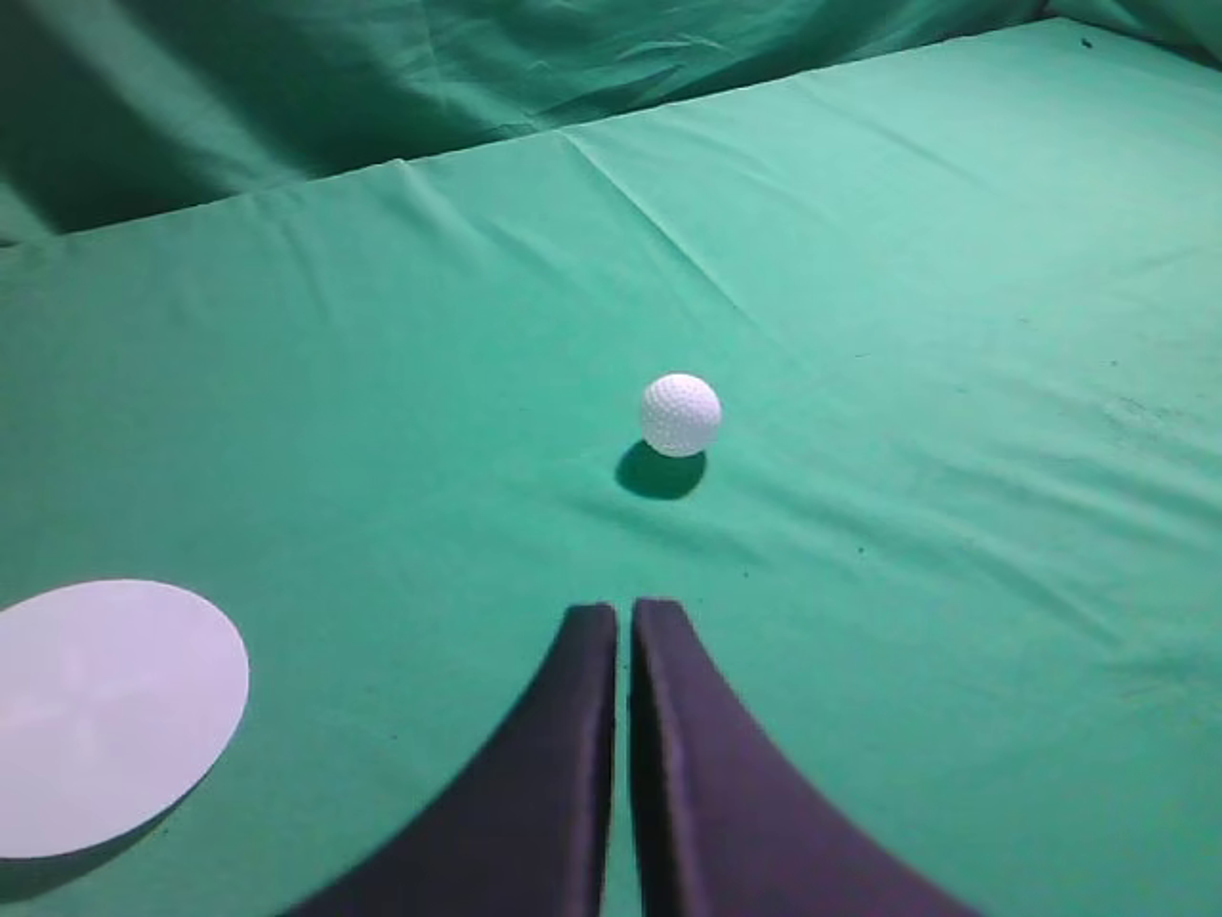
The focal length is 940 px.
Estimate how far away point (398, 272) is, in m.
0.601
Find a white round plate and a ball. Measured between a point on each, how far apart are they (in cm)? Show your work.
White round plate: at (125, 673), depth ~ 37.0 cm
Ball: at (680, 409), depth ~ 43.9 cm
Difference in the image plane ~ 24.5 cm
Depth difference = 43.9 - 37.0 = 6.9 cm
Total distance = sqrt(difference in the image plane**2 + depth difference**2) = sqrt(24.5**2 + 6.9**2) = 25.5 cm
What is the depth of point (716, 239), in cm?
62.4
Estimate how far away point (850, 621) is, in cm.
38.8
